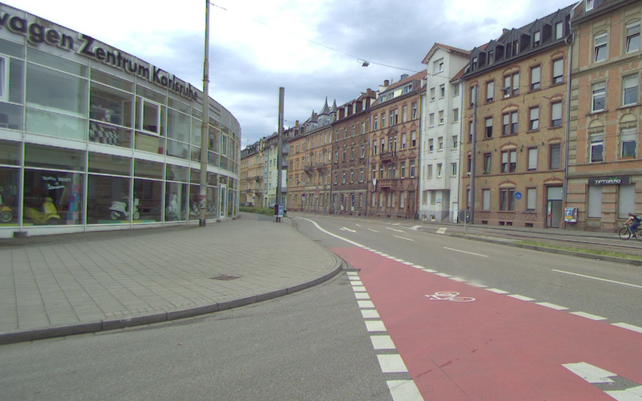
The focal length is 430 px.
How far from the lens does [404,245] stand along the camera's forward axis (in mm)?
16034

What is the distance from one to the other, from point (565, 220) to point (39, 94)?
33.4 meters

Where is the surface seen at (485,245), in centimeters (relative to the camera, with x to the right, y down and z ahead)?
(625, 163, 1592)

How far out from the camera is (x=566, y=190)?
31.9 metres

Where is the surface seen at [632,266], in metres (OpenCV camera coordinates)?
(8.04, 1.65, 10.49)

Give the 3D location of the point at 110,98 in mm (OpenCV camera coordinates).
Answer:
(-8886, -4153, 19528)

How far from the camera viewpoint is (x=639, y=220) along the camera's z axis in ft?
75.8

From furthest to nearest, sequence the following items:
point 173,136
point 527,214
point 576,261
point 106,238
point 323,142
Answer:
point 323,142 → point 527,214 → point 173,136 → point 106,238 → point 576,261

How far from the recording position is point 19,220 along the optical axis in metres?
15.8

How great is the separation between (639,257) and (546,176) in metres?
24.3

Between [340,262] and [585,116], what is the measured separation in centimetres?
2796

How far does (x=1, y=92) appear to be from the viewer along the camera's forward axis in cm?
1514

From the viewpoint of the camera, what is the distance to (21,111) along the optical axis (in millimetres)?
15773

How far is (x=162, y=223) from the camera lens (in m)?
21.6

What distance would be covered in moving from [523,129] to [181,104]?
89.8ft

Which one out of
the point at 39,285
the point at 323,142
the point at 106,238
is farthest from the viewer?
the point at 323,142

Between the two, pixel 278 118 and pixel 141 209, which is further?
pixel 278 118

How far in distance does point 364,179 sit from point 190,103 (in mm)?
40698

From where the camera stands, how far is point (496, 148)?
127ft

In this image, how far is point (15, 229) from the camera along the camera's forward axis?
50.3ft

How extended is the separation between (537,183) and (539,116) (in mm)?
5306

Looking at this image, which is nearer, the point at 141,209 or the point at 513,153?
the point at 141,209
